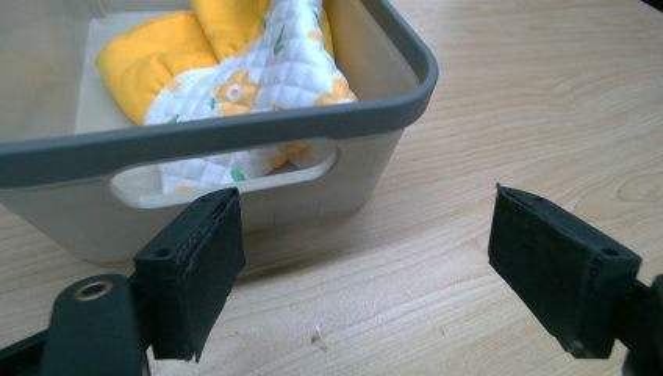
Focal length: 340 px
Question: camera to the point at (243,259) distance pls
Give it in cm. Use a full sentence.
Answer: From the lens, the point at (243,259) is about 9.9 cm away.

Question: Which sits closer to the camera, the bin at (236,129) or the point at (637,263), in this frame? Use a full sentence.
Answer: The bin at (236,129) and the point at (637,263) differ in depth, and the closer of them is the point at (637,263).

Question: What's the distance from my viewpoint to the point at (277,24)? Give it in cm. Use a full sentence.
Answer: The estimated depth of the point at (277,24) from the camera is 17.6 cm.

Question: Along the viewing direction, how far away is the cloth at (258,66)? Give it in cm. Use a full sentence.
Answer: The z-distance from the camera to the cloth at (258,66) is 18.5 cm.

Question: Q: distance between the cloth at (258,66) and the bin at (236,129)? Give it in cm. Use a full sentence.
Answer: The estimated distance from the bin at (236,129) to the cloth at (258,66) is 8.6 cm.

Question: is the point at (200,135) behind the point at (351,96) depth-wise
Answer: nope

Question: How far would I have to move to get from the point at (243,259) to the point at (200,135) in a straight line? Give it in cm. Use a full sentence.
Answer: A straight line from the point at (243,259) to the point at (200,135) would be 4.3 cm long.

